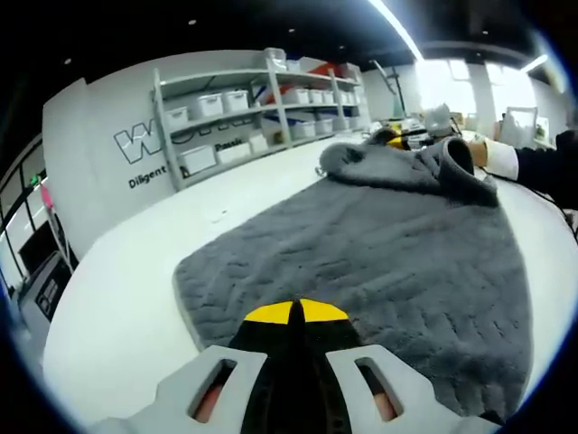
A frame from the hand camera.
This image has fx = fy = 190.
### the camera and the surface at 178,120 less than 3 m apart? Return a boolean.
true

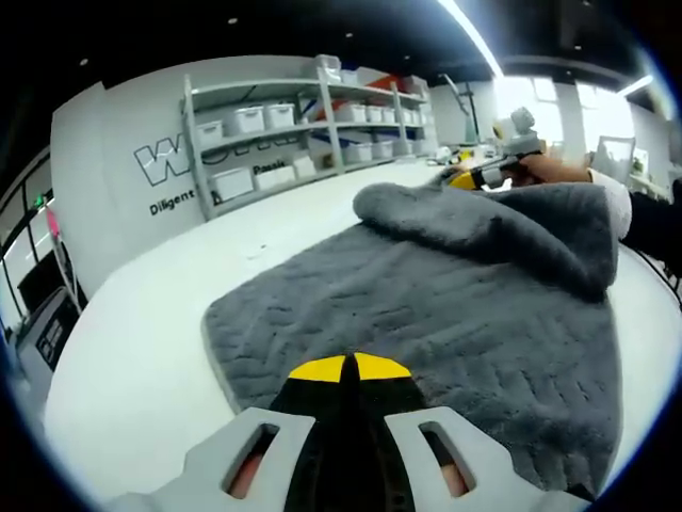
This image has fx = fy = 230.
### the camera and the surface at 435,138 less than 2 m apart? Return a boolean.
false

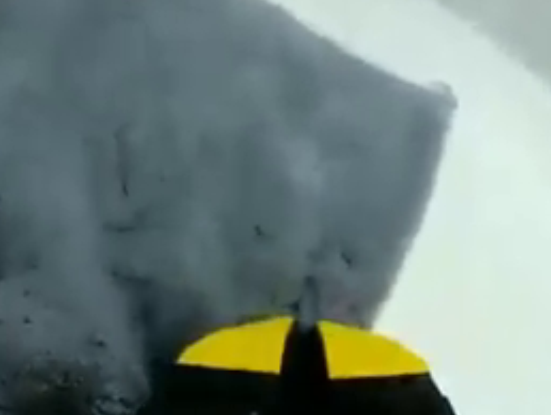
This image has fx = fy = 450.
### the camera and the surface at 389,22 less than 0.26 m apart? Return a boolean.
false

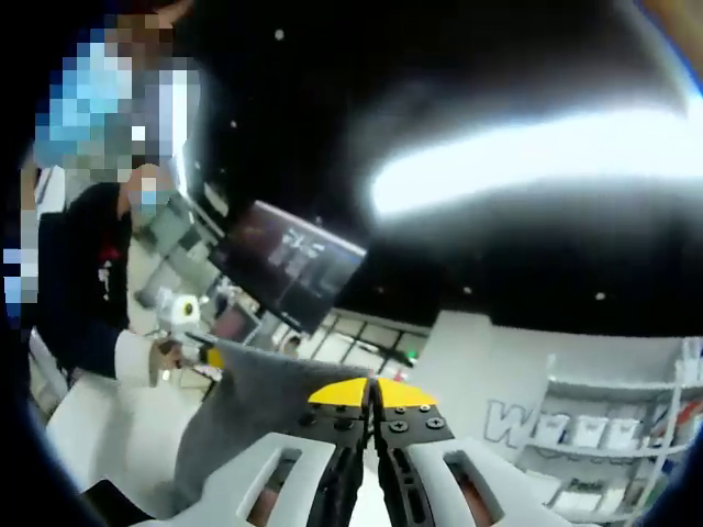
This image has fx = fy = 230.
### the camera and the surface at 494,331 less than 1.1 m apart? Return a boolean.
false

